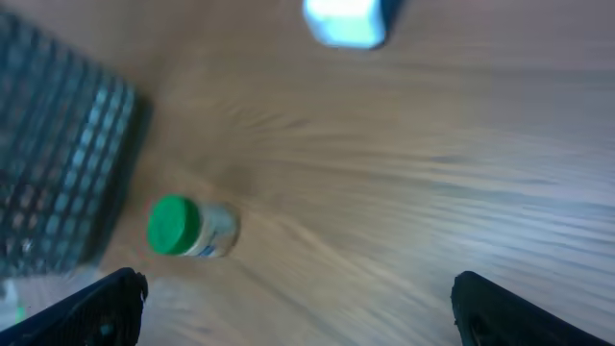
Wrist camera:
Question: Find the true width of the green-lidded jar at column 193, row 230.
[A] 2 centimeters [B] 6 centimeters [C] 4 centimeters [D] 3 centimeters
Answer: B

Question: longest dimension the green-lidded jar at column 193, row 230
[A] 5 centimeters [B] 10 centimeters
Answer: B

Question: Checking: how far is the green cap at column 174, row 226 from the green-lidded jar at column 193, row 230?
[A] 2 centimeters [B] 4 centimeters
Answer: A

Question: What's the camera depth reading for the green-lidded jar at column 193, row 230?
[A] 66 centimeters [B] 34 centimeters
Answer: B

